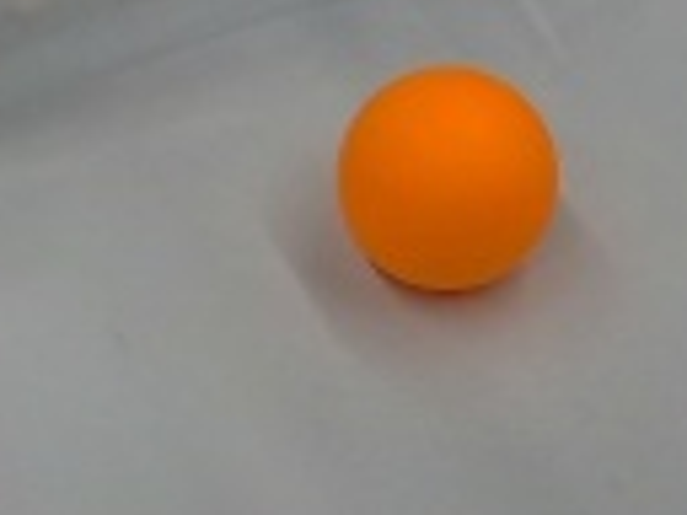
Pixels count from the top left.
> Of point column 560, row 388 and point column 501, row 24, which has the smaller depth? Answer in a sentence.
Of the two, point column 560, row 388 and point column 501, row 24, the one nearest the camera is point column 560, row 388.
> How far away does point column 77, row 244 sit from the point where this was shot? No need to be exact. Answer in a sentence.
Point column 77, row 244 has a depth from the camera of 224mm.
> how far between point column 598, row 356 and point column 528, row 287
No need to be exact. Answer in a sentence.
Measured point to point, point column 598, row 356 and point column 528, row 287 are 19mm apart.
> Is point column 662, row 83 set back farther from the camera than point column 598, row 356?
yes
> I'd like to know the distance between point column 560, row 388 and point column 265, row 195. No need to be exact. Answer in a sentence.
The Euclidean distance from point column 560, row 388 to point column 265, row 195 measures 69mm.
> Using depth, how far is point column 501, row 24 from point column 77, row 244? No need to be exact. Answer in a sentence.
Point column 501, row 24 and point column 77, row 244 sit about 107mm from each other.
